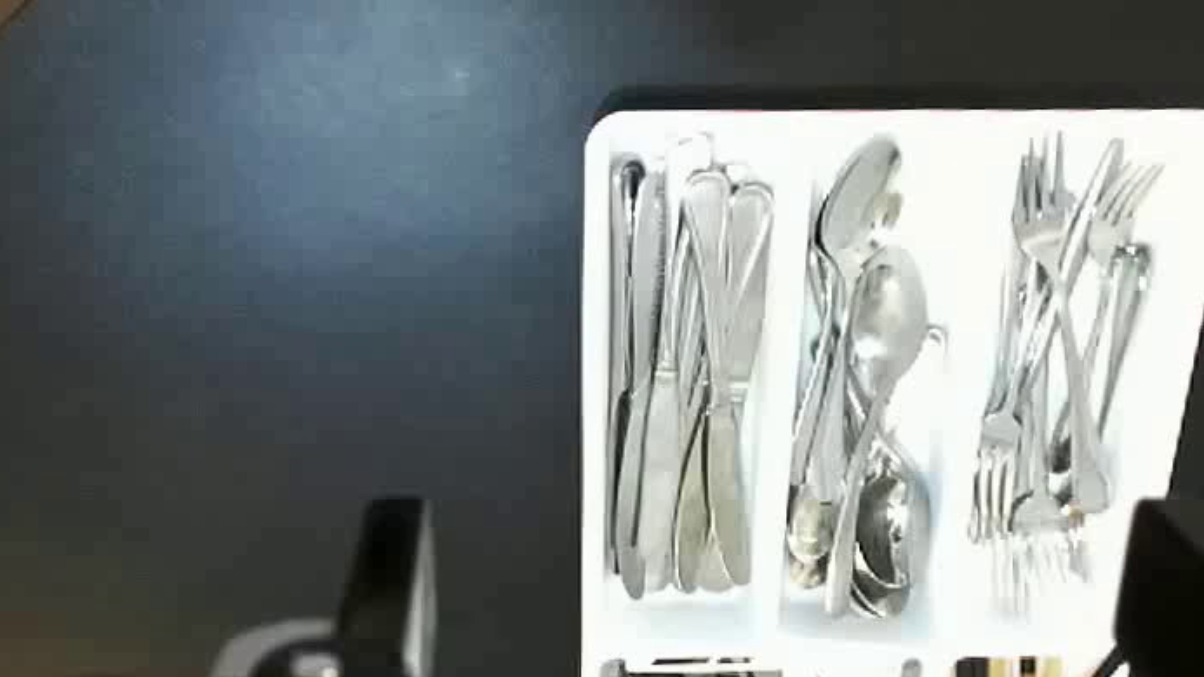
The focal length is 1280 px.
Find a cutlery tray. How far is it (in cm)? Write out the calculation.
Pixel: (959, 214)
Edge pixels: (582, 461), (1170, 466)
Size in pixels = √((1170 - 582)² + (466 - 461)²) = 588 px
True size ≈ 29.2 cm
Distance = focal length × true size / size in pixels = 1280 × 29.2 / 588 = 63.6 cm
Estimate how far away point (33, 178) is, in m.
0.61
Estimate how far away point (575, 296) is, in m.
0.64
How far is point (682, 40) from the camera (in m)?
0.59
